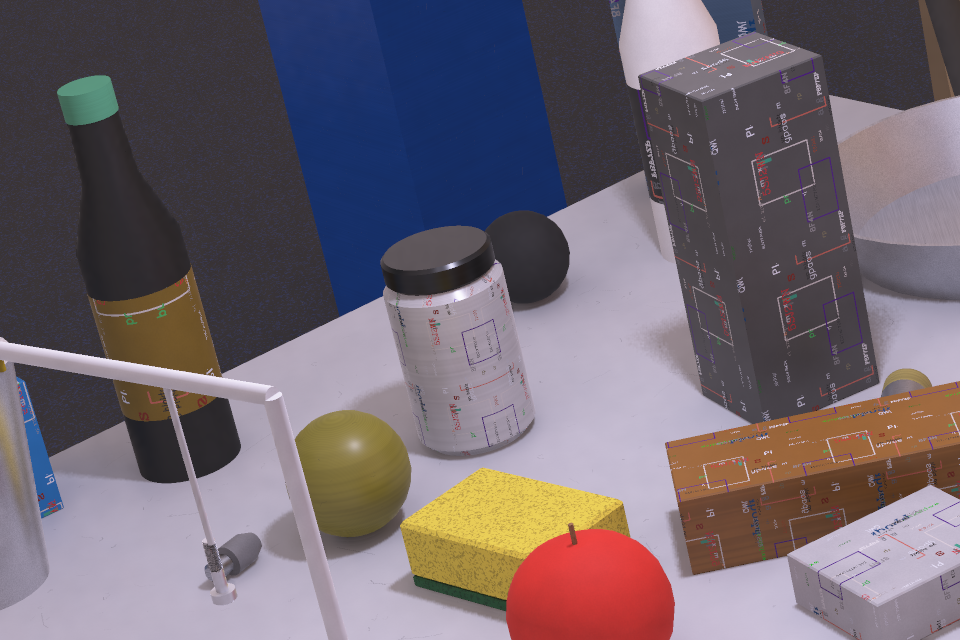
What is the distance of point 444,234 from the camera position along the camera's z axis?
154.8cm

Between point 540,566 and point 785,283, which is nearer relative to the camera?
point 540,566

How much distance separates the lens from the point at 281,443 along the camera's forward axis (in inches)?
45.72

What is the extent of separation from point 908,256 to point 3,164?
141.79 inches

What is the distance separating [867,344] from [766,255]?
0.087 metres

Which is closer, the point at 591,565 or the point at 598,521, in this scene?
the point at 591,565

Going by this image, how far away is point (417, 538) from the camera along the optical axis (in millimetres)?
1408

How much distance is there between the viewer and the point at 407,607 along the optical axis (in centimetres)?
141.1

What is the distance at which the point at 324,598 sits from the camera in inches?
46.86

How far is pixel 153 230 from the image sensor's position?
155.3cm

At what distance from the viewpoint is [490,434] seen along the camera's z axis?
5.060 feet

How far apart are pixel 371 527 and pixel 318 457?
4.8 centimetres

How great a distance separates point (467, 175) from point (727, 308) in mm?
2252

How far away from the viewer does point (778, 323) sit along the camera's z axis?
148.4cm

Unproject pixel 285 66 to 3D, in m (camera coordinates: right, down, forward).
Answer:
(-0.264, -0.344, 3.836)

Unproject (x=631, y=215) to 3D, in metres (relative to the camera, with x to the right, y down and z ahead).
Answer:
(0.098, -0.067, 1.823)

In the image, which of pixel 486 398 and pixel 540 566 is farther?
pixel 486 398
